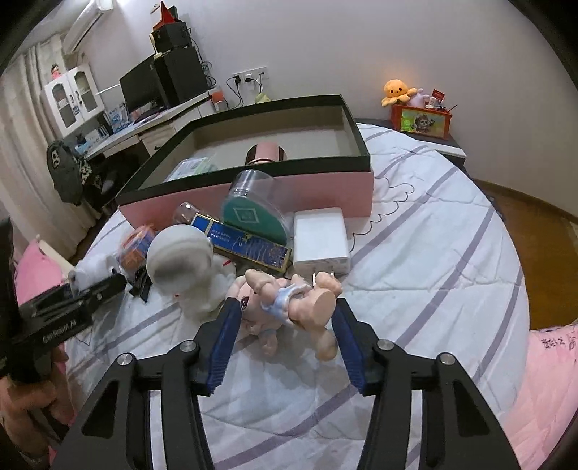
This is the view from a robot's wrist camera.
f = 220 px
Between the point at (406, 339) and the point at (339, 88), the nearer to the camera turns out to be the point at (406, 339).
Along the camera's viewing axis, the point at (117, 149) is 1115 mm out.
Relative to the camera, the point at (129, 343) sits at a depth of 143 mm.
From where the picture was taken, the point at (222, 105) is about 1198 mm away.
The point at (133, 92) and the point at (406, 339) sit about 2041 mm from each other.
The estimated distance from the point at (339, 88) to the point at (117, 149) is 1509 mm.
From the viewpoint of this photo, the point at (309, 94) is 1120 mm away.
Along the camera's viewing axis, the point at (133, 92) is 1109 mm out.
